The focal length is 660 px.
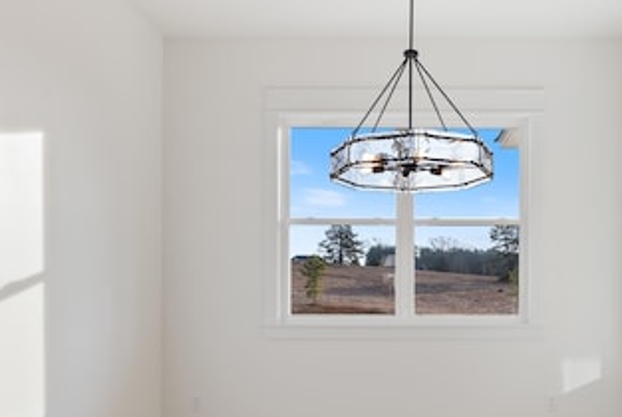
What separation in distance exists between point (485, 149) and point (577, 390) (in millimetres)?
2494

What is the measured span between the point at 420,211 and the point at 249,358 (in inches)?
61.0

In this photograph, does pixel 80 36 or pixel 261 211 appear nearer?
pixel 80 36

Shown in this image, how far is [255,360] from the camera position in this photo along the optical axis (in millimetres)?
4459

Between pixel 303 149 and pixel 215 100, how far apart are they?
663 mm

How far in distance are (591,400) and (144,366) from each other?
294cm

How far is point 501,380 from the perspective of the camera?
4.22 meters

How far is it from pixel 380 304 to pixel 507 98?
1.66m

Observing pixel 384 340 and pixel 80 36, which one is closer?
pixel 80 36

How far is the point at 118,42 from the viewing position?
160 inches

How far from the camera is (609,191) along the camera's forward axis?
4278 millimetres

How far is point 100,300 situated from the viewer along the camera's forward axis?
146 inches

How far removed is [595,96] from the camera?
14.3 ft

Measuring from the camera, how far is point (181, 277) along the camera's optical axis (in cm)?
458

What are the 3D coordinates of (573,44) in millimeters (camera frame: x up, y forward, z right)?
(1107, 4409, 1784)

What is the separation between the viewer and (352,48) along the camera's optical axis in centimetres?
458

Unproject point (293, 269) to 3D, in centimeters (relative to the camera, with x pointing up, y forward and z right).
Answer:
(-43, 466, -11)

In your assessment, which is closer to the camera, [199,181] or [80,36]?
[80,36]

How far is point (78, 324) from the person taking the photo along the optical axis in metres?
3.45

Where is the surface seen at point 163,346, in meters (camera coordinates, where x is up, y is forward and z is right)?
(-0.94, 4.53, -0.97)

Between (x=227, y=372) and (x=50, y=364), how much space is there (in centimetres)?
150
